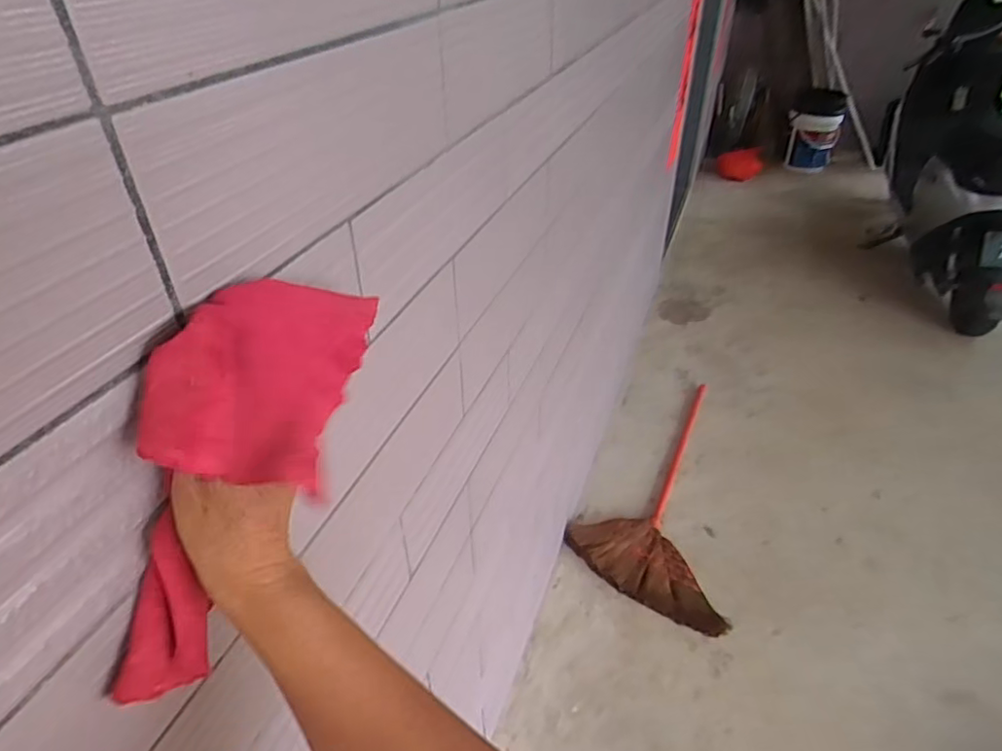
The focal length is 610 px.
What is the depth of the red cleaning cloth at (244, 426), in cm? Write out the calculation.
Edge pixels: (276, 279), (148, 701)
Real size ≈ 21.5 cm
Apparent size = sqrt((276 - 148)^2 + (701 - 279)^2) = 441 px
Depth = focal length * real size / apparent size = 610 * 21.5 / 441 = 29.7 cm
